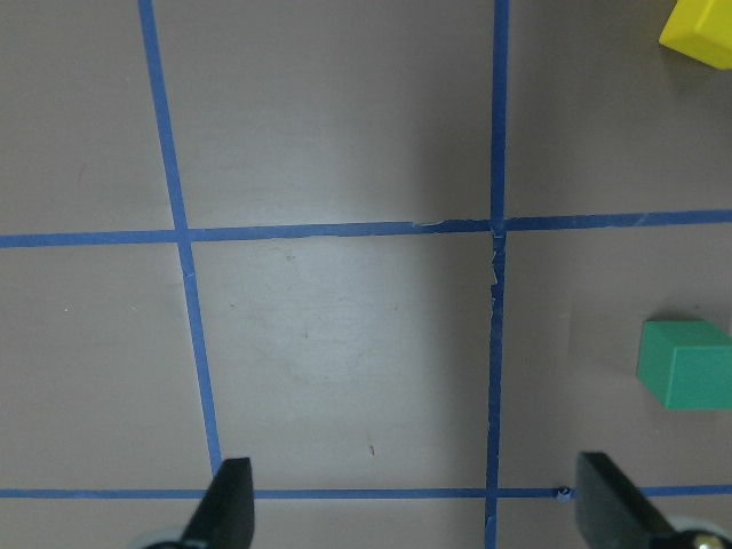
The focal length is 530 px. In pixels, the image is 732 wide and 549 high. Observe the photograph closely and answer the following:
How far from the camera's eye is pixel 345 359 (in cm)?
43.0

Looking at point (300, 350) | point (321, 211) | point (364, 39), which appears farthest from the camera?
point (300, 350)

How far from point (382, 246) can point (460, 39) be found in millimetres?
153

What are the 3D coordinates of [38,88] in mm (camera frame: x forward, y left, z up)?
(379, 237, 135)

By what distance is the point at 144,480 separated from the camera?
0.48 metres

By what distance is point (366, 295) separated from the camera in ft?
1.36

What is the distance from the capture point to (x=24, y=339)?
44.0 centimetres

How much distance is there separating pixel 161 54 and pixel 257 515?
390 millimetres

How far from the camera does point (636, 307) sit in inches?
15.96

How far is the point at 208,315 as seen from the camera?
1.395 ft

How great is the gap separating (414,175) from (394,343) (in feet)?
0.44

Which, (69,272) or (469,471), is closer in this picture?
(69,272)

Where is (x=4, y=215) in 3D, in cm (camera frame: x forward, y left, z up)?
(40.9, 28.2, 4.7)

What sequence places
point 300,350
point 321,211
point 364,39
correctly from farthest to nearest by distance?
point 300,350
point 321,211
point 364,39

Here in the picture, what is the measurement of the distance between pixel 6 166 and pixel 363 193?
0.27m

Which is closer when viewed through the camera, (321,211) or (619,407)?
(321,211)

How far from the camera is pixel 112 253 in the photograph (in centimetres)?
41.4

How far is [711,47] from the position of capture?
31.7 centimetres

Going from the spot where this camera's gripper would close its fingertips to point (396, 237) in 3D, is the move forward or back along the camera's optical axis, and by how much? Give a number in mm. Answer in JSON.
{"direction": "forward", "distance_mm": 238}

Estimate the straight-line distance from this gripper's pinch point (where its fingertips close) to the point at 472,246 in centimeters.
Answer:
25.9

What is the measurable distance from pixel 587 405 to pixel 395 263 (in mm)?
197

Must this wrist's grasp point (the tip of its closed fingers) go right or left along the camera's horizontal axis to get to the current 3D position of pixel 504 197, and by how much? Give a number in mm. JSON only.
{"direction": "right", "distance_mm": 86}

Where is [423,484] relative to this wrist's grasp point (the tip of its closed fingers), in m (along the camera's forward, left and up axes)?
(0.302, -0.035, -0.124)

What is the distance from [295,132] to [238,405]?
0.756ft

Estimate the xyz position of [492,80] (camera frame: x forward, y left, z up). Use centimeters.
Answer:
(36.3, -8.4, 13.4)

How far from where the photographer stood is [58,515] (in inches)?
19.38

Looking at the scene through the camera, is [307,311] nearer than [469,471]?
Yes
